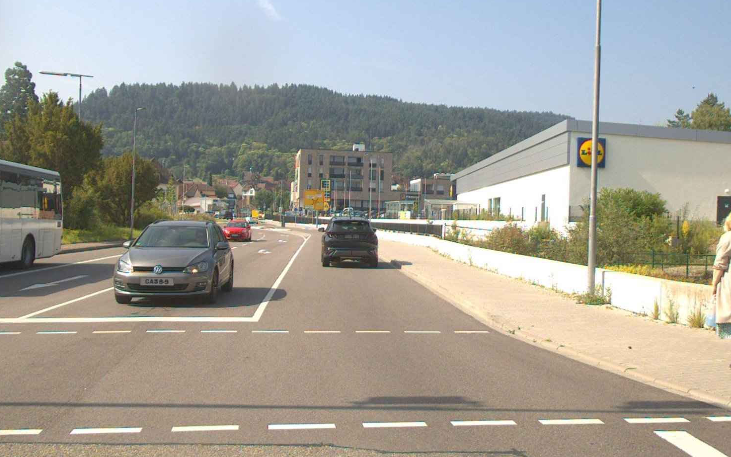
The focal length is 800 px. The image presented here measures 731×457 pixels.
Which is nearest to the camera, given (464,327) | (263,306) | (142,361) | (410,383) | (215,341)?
(410,383)

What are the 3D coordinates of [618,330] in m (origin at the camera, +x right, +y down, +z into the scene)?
(3.47, 1.33, 10.94)

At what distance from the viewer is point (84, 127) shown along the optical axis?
46.2 meters

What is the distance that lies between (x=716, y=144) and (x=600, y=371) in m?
52.9

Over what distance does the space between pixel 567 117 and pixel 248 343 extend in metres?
48.9

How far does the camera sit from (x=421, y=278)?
21475 mm

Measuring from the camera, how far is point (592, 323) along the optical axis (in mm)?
11560

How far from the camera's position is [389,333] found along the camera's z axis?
10858 mm

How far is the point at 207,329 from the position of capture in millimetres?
11075

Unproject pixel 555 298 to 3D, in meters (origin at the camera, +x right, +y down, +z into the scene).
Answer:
(3.57, 1.25, 14.93)

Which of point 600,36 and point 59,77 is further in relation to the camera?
point 59,77

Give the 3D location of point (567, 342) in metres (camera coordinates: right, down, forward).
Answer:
(2.54, 1.36, 10.00)

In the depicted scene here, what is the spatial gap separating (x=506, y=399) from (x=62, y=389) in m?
3.92

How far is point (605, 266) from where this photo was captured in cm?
1648

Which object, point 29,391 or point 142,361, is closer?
point 29,391

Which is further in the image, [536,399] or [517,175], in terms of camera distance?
[517,175]

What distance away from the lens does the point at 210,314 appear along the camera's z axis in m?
12.8

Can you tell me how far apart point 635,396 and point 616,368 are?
1.29 metres

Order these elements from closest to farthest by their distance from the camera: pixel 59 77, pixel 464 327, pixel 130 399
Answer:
pixel 130 399, pixel 464 327, pixel 59 77

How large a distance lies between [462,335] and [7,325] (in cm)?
637

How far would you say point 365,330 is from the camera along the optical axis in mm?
11094

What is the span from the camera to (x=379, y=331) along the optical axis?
11.0 m

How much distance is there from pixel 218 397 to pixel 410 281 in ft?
44.9
